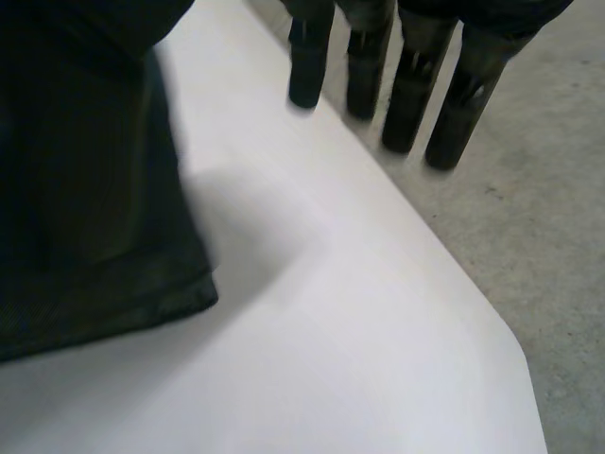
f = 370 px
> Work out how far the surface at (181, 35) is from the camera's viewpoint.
roughly 0.612 meters
